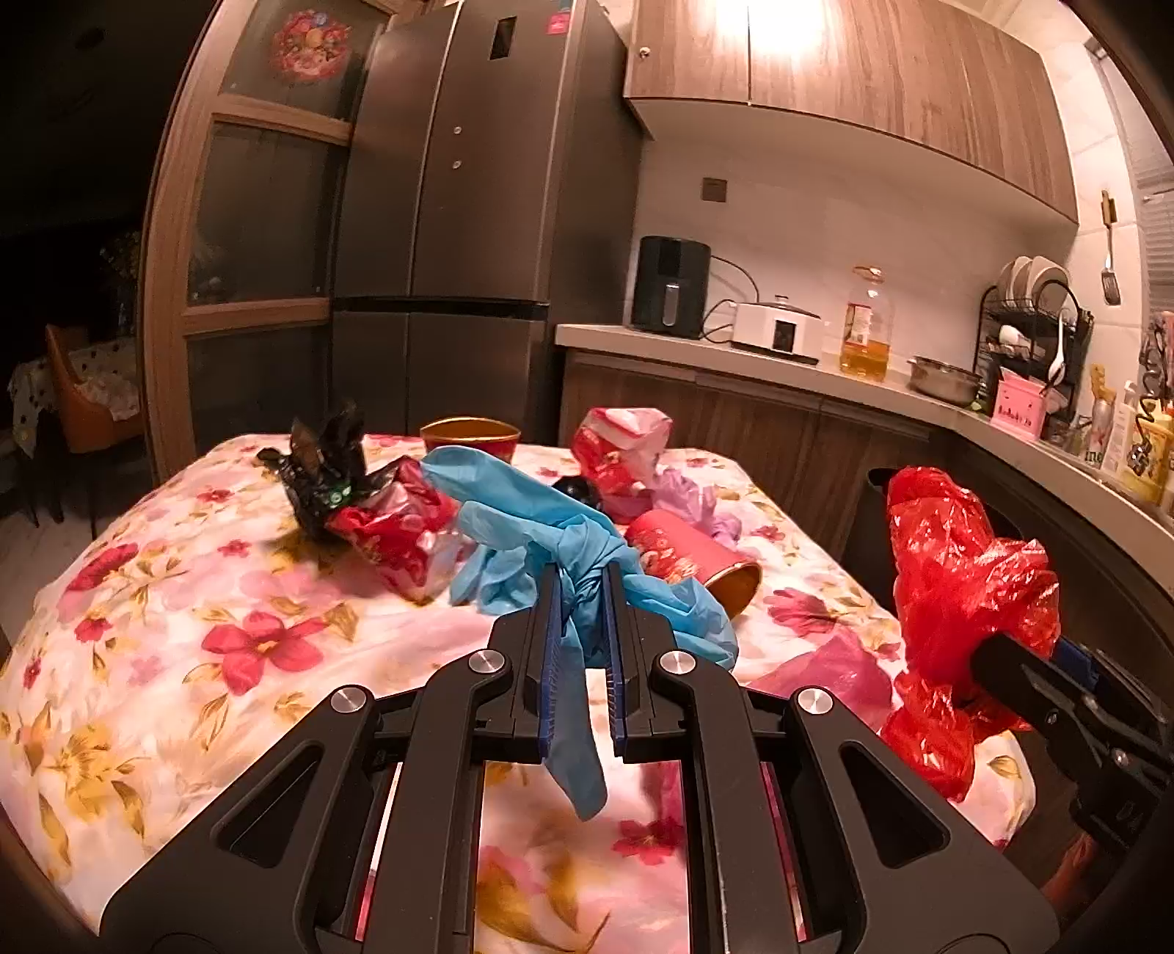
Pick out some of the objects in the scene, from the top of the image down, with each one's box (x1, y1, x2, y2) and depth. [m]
gray refrigerator: [331, 0, 641, 443]; 0.858 m
black air fryer: [632, 236, 711, 339]; 1.173 m
cooking oil bottle: [839, 266, 894, 382]; 1.059 m
white toaster: [730, 301, 824, 365]; 1.060 m
red snack wrapper: [571, 407, 672, 504]; 0.485 m
red paper cup: [420, 417, 520, 463]; 0.356 m
red snack wrapper: [327, 456, 466, 602]; 0.268 m
pink plastic bag: [651, 467, 741, 548]; 0.421 m
red paper cup: [626, 509, 762, 619]; 0.280 m

